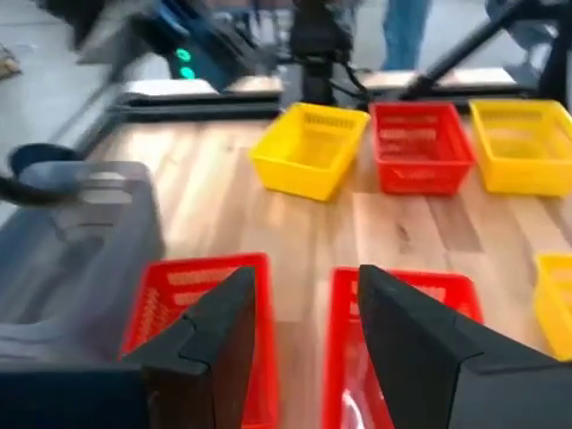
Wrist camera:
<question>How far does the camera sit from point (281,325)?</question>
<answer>Around 35.2 centimeters.</answer>
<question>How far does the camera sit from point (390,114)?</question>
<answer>Around 54.8 centimeters.</answer>
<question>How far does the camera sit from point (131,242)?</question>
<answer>Around 34.3 centimeters.</answer>
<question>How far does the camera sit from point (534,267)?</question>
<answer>Around 38.4 centimeters.</answer>
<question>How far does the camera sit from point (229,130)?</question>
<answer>Around 63.3 centimeters.</answer>
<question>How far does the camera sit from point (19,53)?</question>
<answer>Around 337.2 centimeters.</answer>
